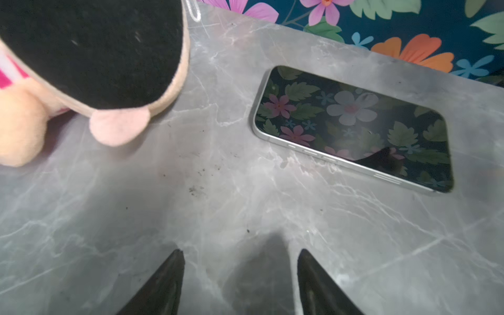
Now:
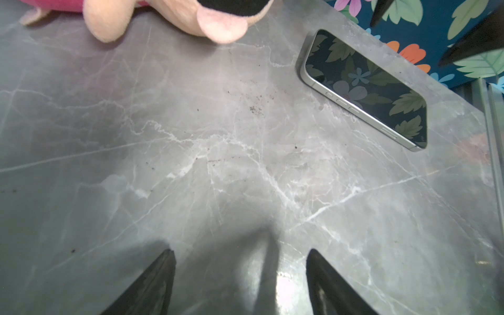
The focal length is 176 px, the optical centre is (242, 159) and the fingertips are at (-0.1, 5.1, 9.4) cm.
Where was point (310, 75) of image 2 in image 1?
[261, 130]
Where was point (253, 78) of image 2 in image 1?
[195, 148]
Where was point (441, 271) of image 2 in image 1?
out of view
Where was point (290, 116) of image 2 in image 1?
[241, 188]
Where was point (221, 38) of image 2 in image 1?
[114, 141]
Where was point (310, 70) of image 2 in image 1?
[260, 124]
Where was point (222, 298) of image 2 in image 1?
out of view
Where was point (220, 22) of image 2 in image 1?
[114, 124]
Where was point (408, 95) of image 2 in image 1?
[411, 117]
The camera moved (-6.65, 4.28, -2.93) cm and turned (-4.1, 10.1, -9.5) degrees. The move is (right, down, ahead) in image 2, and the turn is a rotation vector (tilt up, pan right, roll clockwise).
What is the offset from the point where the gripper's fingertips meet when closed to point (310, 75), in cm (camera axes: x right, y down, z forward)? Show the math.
In image 1: (261, 130)
Lens distortion: small
With the camera's turn undone = (261, 130) rotated by (4.1, -10.1, 9.5) degrees = (236, 118)
Parallax in x = 236 - 310 = -74 px
Pixels from centre = 236 - 242 = -6 px
Depth = (focal length * move right - pixels from centre * move ahead) / parallax = (176 * (-6.65) - (-6) * (-2.93)) / (-74) = (-1170.4 - 17.58) / (-74) = -1187.98 / (-74) = 16.1 cm
Right of the camera ≈ 6.3 cm
Down from the camera ≈ -7.3 cm
From the fingertips = (right, down, depth) - fingertips = (6.3, -7.3, 16.1) - (-0.1, 5.1, 9.4) = (6.4, -12.4, 6.7) cm
Would the fingertips close on that exact spot? no
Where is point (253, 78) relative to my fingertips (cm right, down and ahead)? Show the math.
In image 1: (195, 148)
Lens distortion: small
With the camera's turn undone = (195, 148) rotated by (4.1, -10.1, 9.5) degrees = (163, 123)
Parallax in x = 163 - 253 = -90 px
Pixels from centre = 163 - 242 = -79 px
Depth = (focal length * move right - pixels from centre * move ahead) / parallax = (176 * (-6.65) - (-79) * (-2.93)) / (-90) = (-1170.4 - 231.47) / (-90) = -1401.87 / (-90) = 15.6 cm
Right of the camera ≈ 1.0 cm
Down from the camera ≈ -6.8 cm
From the fingertips = (right, down, depth) - fingertips = (1.0, -6.8, 15.6) - (-0.1, 5.1, 9.4) = (1.1, -11.9, 6.2) cm
Would the fingertips close on that exact spot? no
